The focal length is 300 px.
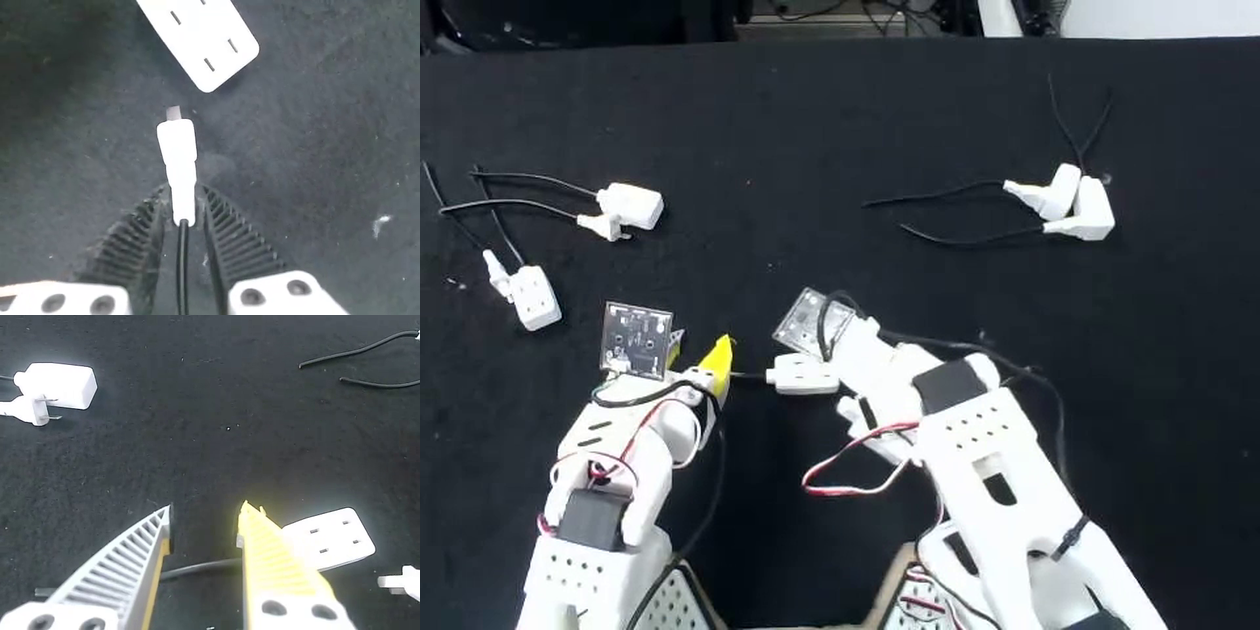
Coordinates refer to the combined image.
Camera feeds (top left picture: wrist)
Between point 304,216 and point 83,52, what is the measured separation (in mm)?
142

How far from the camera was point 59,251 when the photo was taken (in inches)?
6.24

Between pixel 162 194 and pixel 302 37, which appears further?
pixel 302 37

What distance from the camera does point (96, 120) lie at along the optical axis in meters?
0.142

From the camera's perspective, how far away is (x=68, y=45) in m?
0.133

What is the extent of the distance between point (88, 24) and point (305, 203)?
14.1cm

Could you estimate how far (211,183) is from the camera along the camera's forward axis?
6.19 inches

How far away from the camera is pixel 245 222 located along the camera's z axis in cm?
10.1

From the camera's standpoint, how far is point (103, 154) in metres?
0.147

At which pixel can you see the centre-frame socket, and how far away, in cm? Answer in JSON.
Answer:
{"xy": [204, 39], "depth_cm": 12.4}

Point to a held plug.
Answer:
(178,148)

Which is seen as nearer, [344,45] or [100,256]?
[100,256]

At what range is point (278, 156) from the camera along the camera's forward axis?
158 millimetres

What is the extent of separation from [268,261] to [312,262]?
109 mm

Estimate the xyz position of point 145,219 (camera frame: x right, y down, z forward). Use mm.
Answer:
(-21, 23, 103)

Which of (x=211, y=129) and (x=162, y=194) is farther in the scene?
(x=211, y=129)

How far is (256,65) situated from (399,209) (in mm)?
122

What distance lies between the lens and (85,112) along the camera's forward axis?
5.55 inches

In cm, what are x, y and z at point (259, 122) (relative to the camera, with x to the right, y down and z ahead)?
(2.7, -1.6, 15.2)
